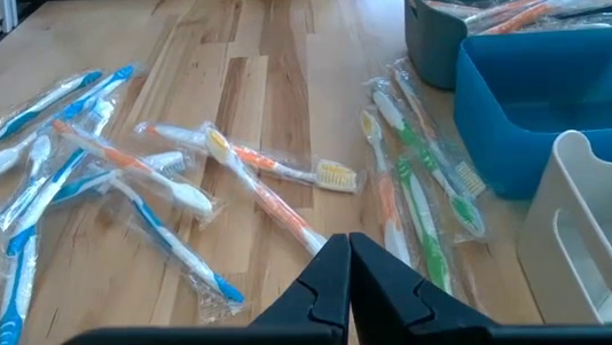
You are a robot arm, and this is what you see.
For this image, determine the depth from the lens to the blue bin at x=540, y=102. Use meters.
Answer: ~0.332 m
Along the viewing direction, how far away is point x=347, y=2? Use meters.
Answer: ~0.522 m
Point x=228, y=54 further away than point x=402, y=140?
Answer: Yep
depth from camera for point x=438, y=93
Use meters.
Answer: ~0.355 m
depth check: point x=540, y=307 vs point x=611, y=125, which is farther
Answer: Point x=611, y=125
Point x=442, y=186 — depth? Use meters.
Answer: ~0.265 m
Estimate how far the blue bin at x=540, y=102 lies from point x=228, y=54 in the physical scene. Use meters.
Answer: ~0.330 m
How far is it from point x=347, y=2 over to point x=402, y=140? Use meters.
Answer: ~0.303 m
